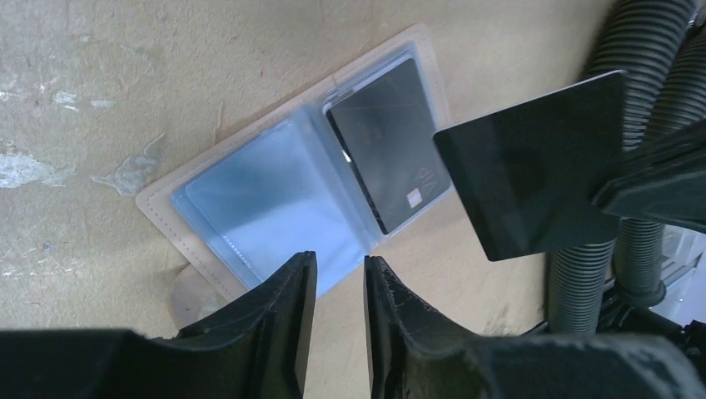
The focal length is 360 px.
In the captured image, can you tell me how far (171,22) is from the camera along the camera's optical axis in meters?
0.13

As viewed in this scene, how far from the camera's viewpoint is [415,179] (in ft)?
0.69

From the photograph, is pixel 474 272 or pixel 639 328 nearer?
pixel 474 272

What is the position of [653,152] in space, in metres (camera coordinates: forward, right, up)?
(0.119, 0.099, 0.016)

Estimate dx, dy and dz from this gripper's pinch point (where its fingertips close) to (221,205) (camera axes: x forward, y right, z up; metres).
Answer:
(0.016, -0.055, 0.022)

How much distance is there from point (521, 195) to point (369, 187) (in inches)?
3.31

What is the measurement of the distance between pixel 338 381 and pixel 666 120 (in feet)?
1.21

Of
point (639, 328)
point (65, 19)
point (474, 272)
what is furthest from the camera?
point (639, 328)

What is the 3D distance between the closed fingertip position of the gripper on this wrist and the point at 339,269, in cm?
6.5

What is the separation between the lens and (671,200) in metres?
0.12

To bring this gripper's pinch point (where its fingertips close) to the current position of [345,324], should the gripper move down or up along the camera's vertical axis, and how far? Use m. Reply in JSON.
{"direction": "down", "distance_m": 0.058}

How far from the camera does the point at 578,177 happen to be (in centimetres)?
12.6

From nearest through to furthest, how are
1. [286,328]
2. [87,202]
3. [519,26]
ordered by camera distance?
[286,328] < [87,202] < [519,26]

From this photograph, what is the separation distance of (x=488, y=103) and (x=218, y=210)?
0.593 ft

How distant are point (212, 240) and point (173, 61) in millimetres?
80

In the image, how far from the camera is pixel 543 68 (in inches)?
10.02

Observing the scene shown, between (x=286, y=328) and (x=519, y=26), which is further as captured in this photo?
(x=519, y=26)

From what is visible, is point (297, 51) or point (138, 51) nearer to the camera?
point (138, 51)

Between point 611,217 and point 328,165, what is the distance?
124 millimetres

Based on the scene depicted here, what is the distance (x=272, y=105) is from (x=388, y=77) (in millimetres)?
58

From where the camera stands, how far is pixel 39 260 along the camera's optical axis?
0.449 feet

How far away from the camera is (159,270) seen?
0.16 meters

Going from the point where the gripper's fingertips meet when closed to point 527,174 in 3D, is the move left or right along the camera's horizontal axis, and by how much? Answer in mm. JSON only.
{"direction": "right", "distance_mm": 68}

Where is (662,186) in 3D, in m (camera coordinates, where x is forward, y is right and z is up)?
(0.117, 0.100, 0.005)

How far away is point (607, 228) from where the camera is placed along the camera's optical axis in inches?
5.38

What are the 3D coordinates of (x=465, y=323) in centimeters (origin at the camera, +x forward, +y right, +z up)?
(32.1, 9.7, -11.0)

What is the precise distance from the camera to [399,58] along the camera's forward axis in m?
0.18
